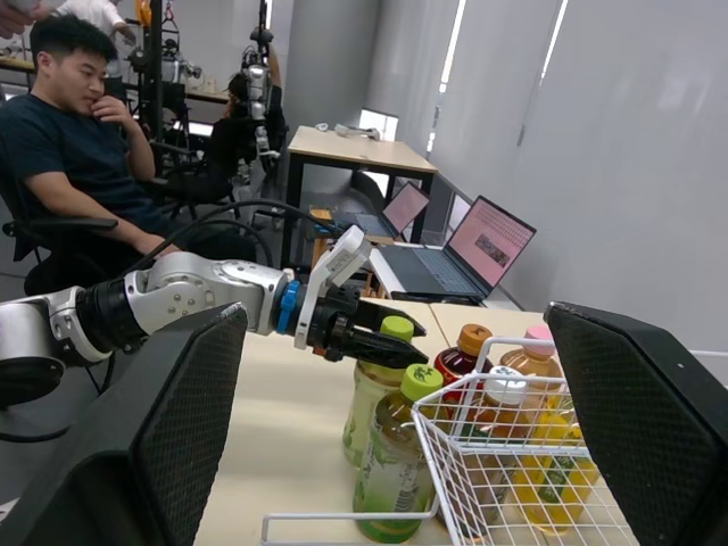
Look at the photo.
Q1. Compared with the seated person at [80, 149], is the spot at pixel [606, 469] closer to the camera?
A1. yep

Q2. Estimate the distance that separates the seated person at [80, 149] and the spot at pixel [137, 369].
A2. 1257 millimeters

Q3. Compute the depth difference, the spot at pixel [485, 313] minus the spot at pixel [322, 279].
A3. 422 millimeters

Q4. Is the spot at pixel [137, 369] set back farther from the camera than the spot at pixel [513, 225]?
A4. nope

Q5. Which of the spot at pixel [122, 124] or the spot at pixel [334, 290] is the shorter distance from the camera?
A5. the spot at pixel [334, 290]

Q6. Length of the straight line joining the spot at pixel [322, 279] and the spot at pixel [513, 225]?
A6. 868 millimeters

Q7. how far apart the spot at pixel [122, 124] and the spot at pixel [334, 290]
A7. 1122 millimeters

